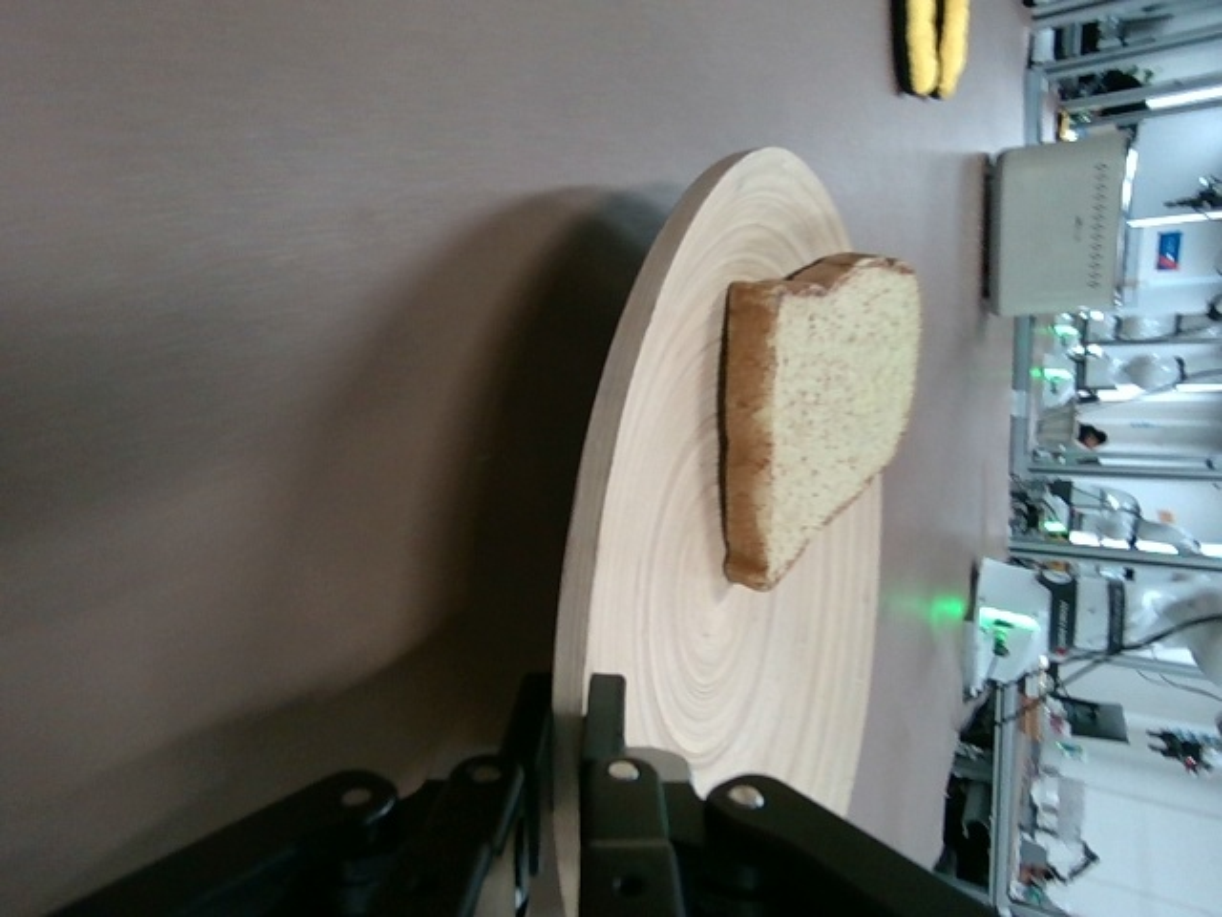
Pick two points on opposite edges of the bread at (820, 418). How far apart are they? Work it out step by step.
Actual span ≈ 10.4 cm
Opposite edges: (820, 258), (820, 530)
Span in the image = 530 - 258 = 272 px
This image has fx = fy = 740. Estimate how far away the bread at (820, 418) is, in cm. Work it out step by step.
Depth = focal length × actual span / span in the image = 740 × 10.4 / 272 = 28.3 cm
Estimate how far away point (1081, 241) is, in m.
1.040
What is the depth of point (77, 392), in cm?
11.5
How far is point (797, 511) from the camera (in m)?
0.270
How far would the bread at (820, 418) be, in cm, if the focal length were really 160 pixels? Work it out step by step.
Depth = focal length × actual span / span in the image = 160 × 10.4 / 272 = 6.1 cm
